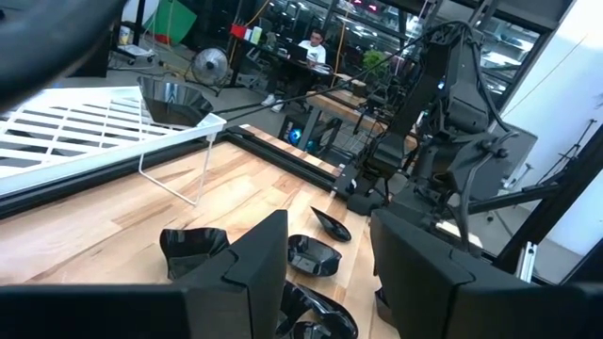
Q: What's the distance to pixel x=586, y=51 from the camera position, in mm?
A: About 3060 millimeters.
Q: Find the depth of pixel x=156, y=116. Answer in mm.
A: About 388 millimeters.
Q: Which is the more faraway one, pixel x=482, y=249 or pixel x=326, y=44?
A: Pixel x=326, y=44.
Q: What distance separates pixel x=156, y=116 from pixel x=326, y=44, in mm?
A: About 3870 millimeters.
